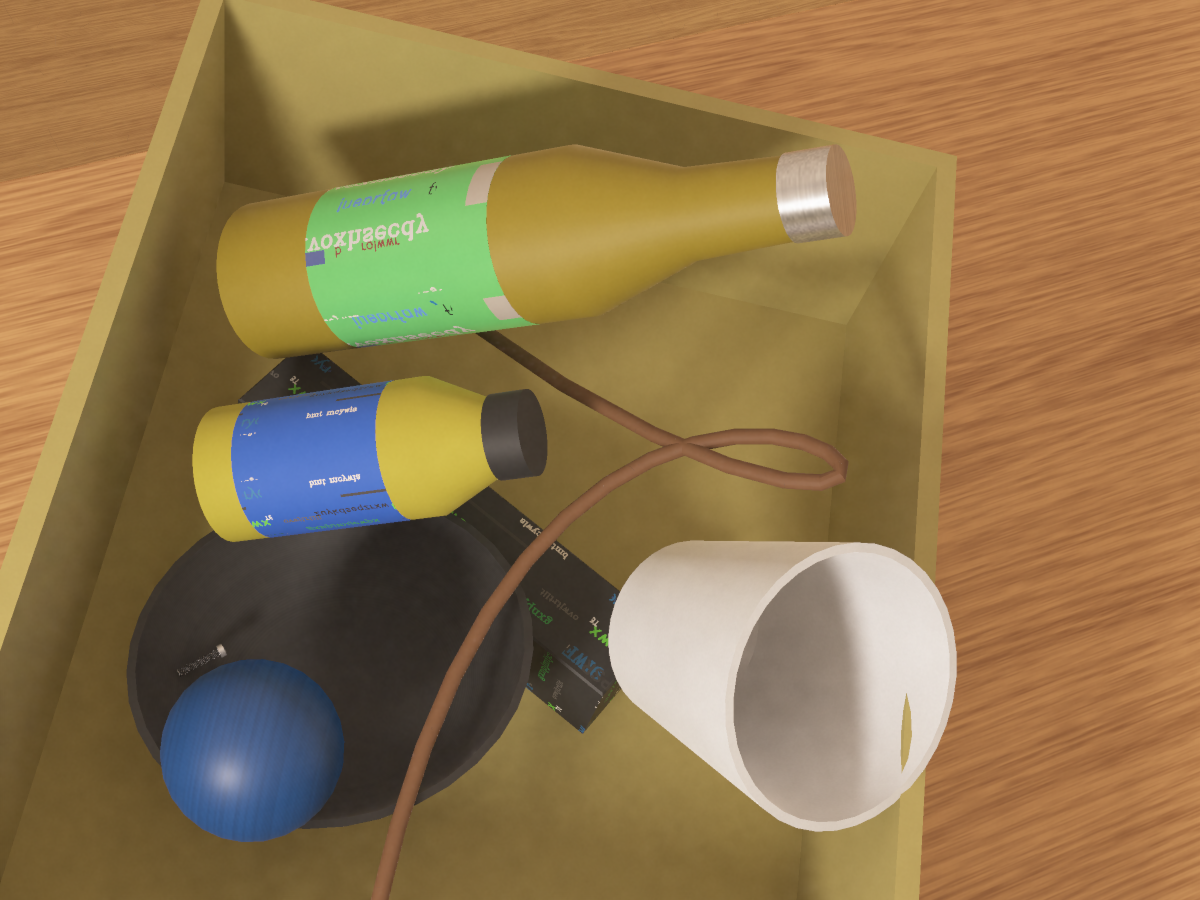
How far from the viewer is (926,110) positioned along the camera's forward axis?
869mm

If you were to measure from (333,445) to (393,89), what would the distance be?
0.590ft

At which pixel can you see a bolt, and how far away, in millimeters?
[204, 659], 621 millimeters

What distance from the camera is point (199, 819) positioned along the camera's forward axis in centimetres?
53.4

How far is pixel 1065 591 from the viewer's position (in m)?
0.752

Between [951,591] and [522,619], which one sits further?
[951,591]

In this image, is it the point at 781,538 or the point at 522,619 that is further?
the point at 781,538

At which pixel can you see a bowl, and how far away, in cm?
(351, 640), 64.6 cm

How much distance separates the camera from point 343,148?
736 mm

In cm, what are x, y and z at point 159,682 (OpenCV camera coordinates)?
(-15.4, 8.1, 61.1)

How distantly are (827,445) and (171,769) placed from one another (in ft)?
0.773

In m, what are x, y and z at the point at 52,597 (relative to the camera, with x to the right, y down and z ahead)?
(-0.185, 0.050, 0.592)

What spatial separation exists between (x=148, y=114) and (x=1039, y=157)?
48.47 inches

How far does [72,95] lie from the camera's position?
1854 millimetres

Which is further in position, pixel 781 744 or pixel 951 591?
pixel 951 591

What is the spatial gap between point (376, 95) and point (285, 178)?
0.251ft

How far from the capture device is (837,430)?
0.765 meters

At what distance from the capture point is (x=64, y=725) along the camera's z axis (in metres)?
0.641

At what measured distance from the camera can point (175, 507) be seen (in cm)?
69.0
